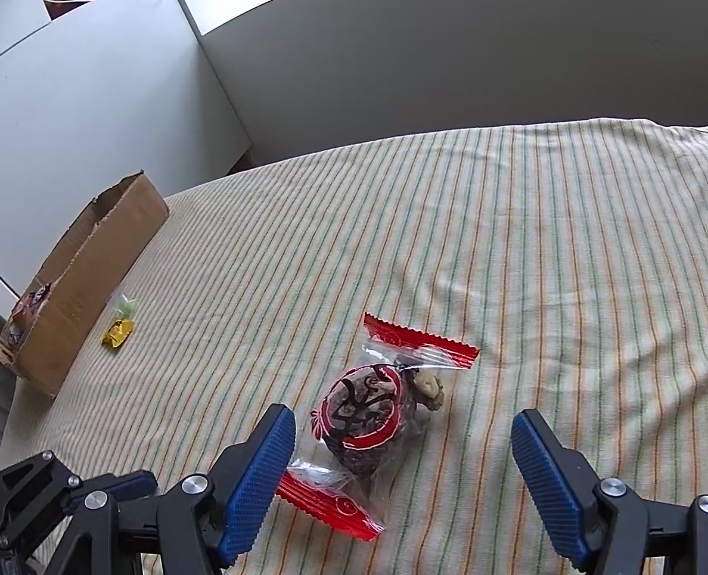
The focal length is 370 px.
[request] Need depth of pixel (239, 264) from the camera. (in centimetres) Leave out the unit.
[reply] 26.3
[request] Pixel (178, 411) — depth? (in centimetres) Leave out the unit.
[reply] 19.0
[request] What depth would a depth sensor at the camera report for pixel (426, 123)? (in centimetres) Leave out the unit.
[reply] 68.7
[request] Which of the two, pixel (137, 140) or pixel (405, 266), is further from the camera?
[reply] pixel (137, 140)
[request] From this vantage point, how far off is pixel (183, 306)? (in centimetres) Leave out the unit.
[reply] 25.8
